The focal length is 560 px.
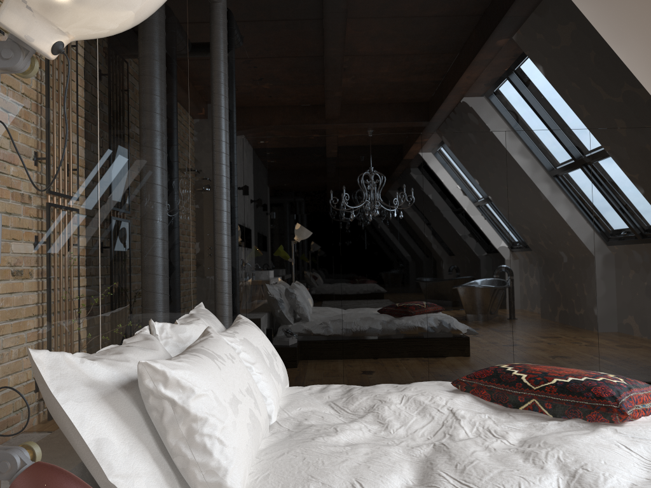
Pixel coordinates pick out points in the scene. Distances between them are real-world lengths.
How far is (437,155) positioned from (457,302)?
3.82 ft

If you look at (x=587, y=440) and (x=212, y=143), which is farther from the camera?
(x=212, y=143)

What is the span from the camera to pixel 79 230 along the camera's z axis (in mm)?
1944

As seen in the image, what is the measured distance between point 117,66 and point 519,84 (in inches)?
127

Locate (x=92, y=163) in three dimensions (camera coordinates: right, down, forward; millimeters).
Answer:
(-853, -294, 2063)

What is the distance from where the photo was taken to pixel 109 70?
225 cm

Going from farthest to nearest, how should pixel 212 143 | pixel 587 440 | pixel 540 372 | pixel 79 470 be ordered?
pixel 212 143 → pixel 540 372 → pixel 587 440 → pixel 79 470

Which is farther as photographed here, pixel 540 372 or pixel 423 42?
pixel 423 42

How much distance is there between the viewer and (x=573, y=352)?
4375mm

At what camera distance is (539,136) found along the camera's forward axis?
443 centimetres

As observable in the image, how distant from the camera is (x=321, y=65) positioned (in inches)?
176

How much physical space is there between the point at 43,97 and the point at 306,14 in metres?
3.17

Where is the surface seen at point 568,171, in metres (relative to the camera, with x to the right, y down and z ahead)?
(1.90, -0.57, 4.42)

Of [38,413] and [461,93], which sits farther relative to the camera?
[461,93]

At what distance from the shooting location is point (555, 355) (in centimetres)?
437

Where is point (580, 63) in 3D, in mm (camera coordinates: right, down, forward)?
(2011, -1424, 4454)

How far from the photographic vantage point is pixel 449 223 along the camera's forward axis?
4.41m

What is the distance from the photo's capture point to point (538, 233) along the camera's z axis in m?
4.41

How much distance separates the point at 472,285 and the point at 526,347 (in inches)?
24.9

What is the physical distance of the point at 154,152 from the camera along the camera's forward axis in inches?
111

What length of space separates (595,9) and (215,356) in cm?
416

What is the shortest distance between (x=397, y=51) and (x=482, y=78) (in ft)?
2.31

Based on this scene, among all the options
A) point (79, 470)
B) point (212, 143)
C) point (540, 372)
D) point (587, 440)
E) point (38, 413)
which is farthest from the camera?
point (212, 143)
